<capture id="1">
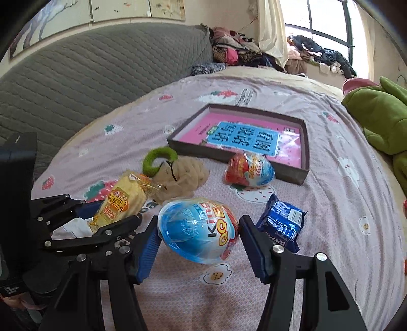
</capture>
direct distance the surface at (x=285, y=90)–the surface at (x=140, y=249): 84.7 centimeters
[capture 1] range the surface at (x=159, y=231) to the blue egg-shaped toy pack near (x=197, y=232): 2.8 centimeters
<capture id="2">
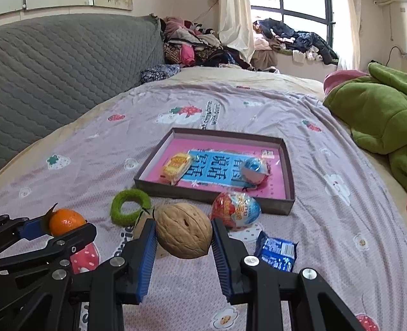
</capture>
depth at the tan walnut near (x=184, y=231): 9.9 centimeters
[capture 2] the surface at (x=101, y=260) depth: 23.6 centimeters
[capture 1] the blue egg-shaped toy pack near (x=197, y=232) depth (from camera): 9.4 centimeters
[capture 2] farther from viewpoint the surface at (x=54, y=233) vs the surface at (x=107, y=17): the surface at (x=107, y=17)
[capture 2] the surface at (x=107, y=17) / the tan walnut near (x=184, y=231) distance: 148.0 centimeters
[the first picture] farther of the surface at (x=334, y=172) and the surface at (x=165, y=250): the surface at (x=334, y=172)
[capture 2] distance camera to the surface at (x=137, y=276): 6.5 centimeters
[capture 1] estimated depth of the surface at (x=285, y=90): 61.0 centimeters
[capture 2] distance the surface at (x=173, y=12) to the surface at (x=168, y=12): 14.2 centimeters
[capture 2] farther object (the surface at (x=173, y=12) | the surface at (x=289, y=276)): the surface at (x=173, y=12)
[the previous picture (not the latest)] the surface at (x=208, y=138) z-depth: 36.9 centimeters
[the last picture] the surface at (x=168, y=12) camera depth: 204.0 centimeters
